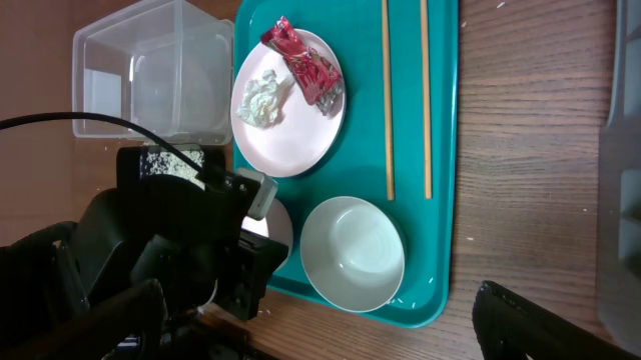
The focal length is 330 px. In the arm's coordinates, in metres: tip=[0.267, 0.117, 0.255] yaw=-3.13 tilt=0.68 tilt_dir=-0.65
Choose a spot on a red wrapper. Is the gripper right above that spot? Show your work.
Red wrapper: pixel (303, 61)
Going straight down, the gripper lands at: (463, 207)
Offset right in the image ≈ -0.165 m
Offset up in the image ≈ 0.161 m
Image right, in the arm's axes = (cos(yaw), sin(yaw)) = (cos(-3.13), sin(-3.13)) = (-1.000, -0.012)
Image up, in the arm's axes = (-sin(yaw), cos(yaw)) = (0.012, -1.000)
Move = offset right · image right + offset up · image up = -0.165 · (-1.000, -0.012) + 0.161 · (0.012, -1.000) = (0.167, -0.159) m
Goal = tip + move = (0.267, 0.117) + (0.167, -0.159) = (0.434, -0.042) m
Length of the move = √(0.167² + (-0.159)²) = 0.231 m
Lined up (within 0.02 m)? 0.231 ≥ 0.02, so no
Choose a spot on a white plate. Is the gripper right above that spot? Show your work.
White plate: pixel (290, 100)
Going straight down, the gripper lands at: (463, 207)
Offset right in the image ≈ -0.209 m
Offset up in the image ≈ 0.126 m
Image right, in the arm's axes = (cos(yaw), sin(yaw)) = (cos(-3.13), sin(-3.13)) = (-1.000, -0.012)
Image up, in the arm's axes = (-sin(yaw), cos(yaw)) = (0.012, -1.000)
Move = offset right · image right + offset up · image up = -0.209 · (-1.000, -0.012) + 0.126 · (0.012, -1.000) = (0.211, -0.123) m
Goal = tip + move = (0.267, 0.117) + (0.211, -0.123) = (0.478, -0.006) m
Length of the move = √(0.211² + (-0.123)²) = 0.244 m
Lined up (within 0.02 m)? 0.244 ≥ 0.02, so no
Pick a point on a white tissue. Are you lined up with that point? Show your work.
White tissue: pixel (266, 95)
Going straight down, the gripper lands at: (463, 207)
Offset right in the image ≈ -0.245 m
Offset up in the image ≈ 0.136 m
Image right, in the arm's axes = (cos(yaw), sin(yaw)) = (cos(-3.13), sin(-3.13)) = (-1.000, -0.012)
Image up, in the arm's axes = (-sin(yaw), cos(yaw)) = (0.012, -1.000)
Move = offset right · image right + offset up · image up = -0.245 · (-1.000, -0.012) + 0.136 · (0.012, -1.000) = (0.247, -0.133) m
Goal = tip + move = (0.267, 0.117) + (0.247, -0.133) = (0.514, -0.016) m
Length of the move = √(0.247² + (-0.133)²) = 0.281 m
Lined up (within 0.02 m)? 0.281 ≥ 0.02, so no
